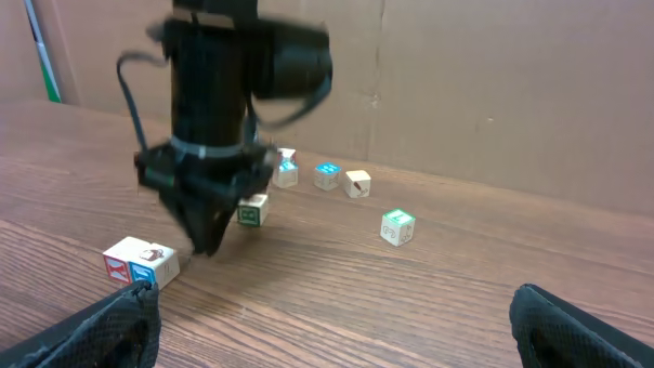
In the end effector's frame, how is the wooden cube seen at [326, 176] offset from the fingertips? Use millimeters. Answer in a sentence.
The hand-frame displacement from the fingertips to the wooden cube seen at [326, 176] is 28 millimeters to the left, 157 millimeters down and 410 millimeters forward.
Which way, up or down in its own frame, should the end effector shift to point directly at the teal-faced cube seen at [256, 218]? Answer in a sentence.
For pointing at the teal-faced cube seen at [256, 218], the required vertical shift in gripper coordinates is down.
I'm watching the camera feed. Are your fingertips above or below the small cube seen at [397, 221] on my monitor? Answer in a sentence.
In the camera image, the fingertips are below the small cube seen at [397, 221].
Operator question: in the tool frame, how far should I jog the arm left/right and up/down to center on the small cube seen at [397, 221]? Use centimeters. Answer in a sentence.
The in-plane displacement from the gripper axis to the small cube seen at [397, 221] amounts to 6.3 centimeters to the right and 15.6 centimeters down.
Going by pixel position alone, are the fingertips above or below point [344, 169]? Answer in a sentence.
In the photo, the fingertips are below point [344, 169].
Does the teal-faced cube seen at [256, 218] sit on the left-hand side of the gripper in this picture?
yes
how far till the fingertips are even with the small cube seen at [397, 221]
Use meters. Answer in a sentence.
The forward offset of the small cube seen at [397, 221] from the gripper's fingertips along the tool axis is 0.285 meters.
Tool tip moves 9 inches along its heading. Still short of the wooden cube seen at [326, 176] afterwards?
yes
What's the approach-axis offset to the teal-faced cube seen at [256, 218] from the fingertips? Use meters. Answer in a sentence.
Counting only the direction the gripper points, the teal-faced cube seen at [256, 218] is ahead of the jaw tips by 0.302 meters.
